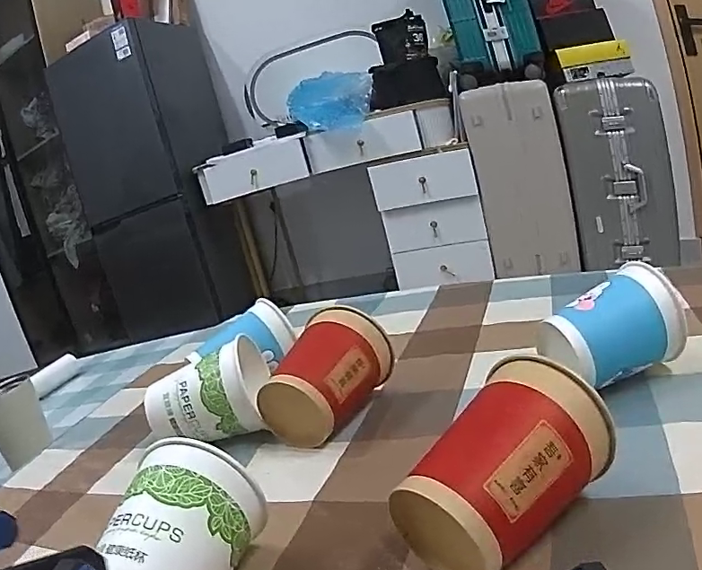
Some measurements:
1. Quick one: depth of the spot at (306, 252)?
3.17 meters
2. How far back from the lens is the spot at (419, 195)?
2.28 meters
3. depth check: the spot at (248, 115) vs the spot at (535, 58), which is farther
The spot at (248, 115)
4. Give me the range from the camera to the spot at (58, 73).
2.60 meters
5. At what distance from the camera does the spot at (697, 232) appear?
2.78 meters
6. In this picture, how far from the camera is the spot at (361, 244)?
3.02 meters
